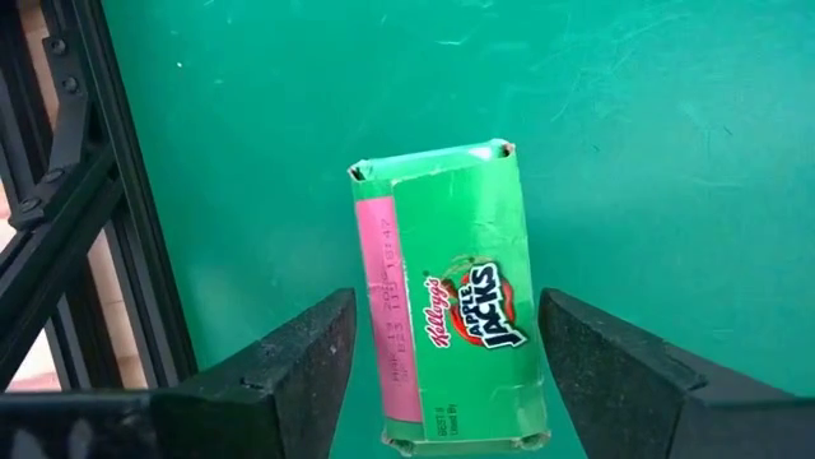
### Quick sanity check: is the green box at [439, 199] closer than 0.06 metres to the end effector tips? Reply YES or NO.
YES.

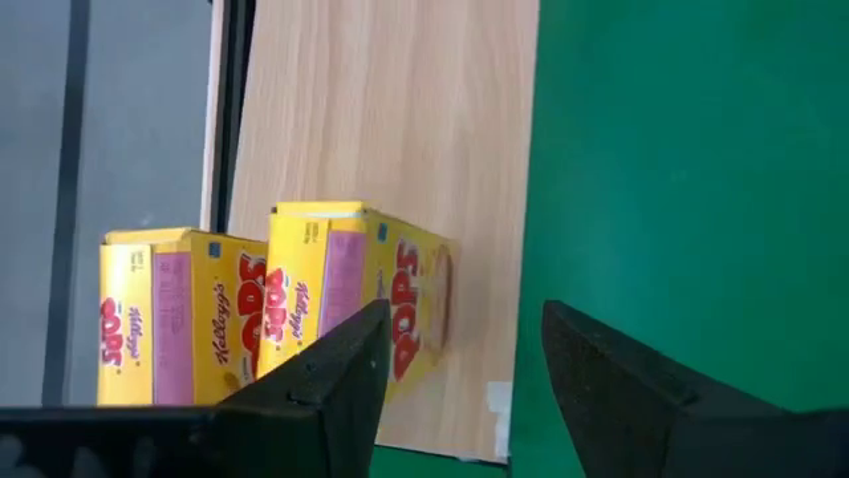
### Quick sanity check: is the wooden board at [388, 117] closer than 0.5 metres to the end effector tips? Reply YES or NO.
YES.

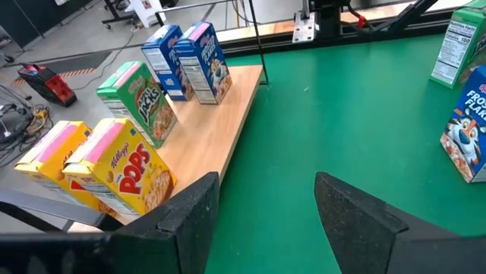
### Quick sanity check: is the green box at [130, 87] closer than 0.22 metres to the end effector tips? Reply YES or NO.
NO.

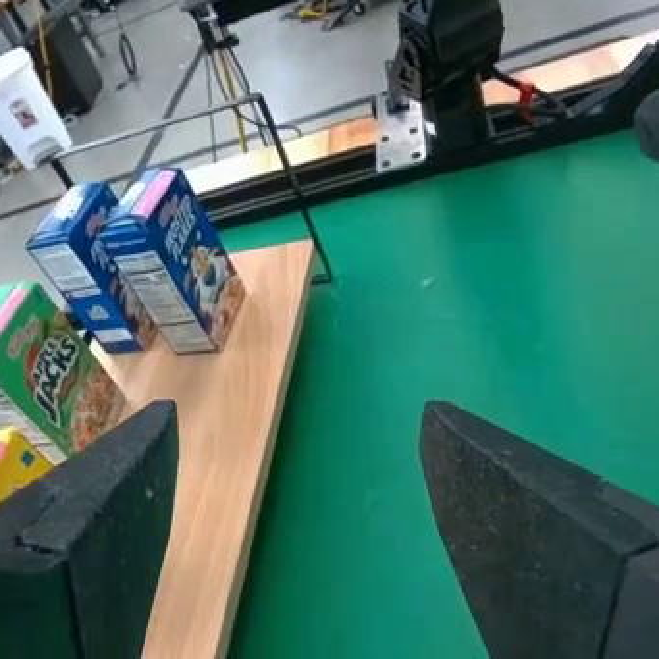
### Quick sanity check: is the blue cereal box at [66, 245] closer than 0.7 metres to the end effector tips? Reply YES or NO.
YES.

